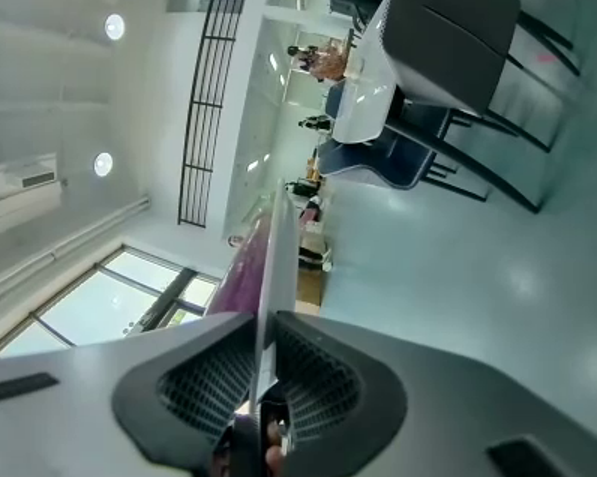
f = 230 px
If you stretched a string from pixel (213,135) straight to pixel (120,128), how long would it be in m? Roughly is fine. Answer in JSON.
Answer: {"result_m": 2.7}
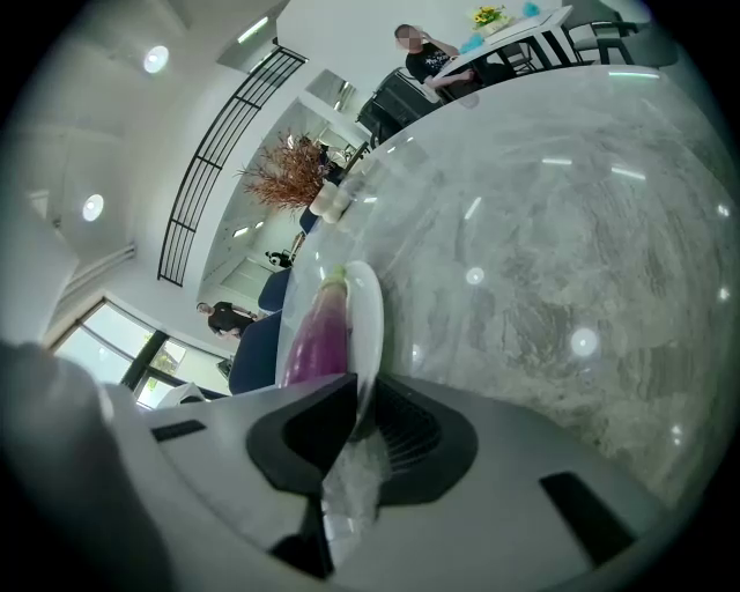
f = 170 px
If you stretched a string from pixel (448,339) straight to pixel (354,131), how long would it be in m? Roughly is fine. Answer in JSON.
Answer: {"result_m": 4.5}
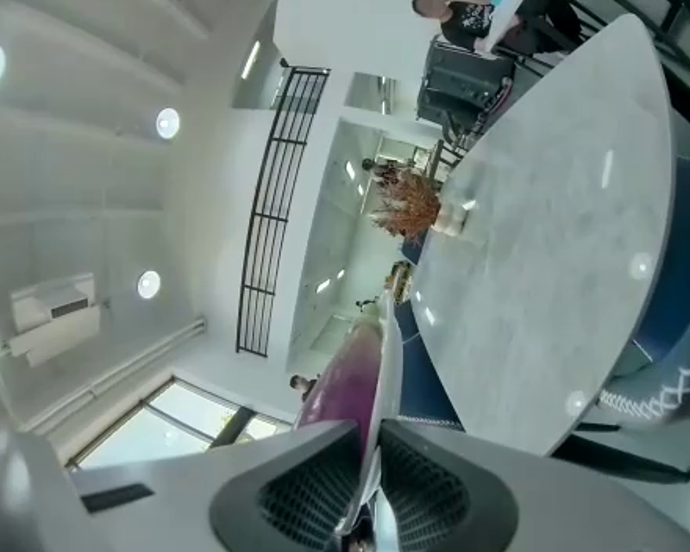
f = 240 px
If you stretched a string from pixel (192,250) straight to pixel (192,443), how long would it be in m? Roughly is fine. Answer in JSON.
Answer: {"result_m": 4.0}
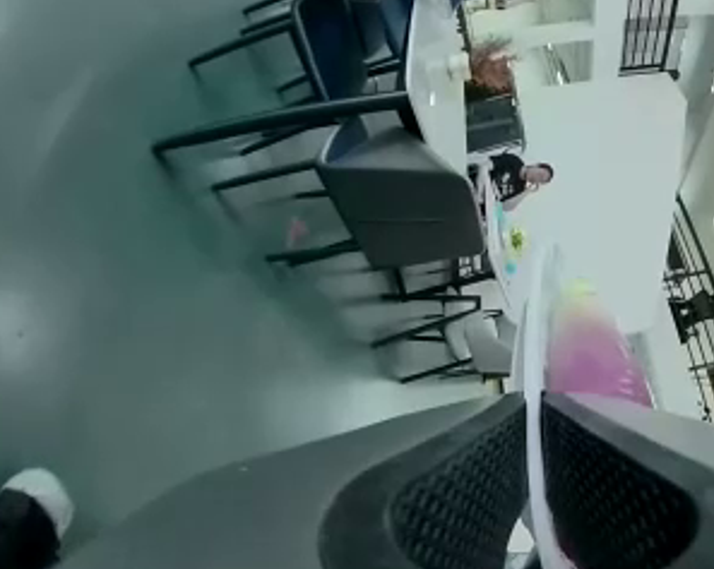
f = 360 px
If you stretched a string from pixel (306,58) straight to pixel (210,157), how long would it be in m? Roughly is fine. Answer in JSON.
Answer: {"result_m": 0.5}
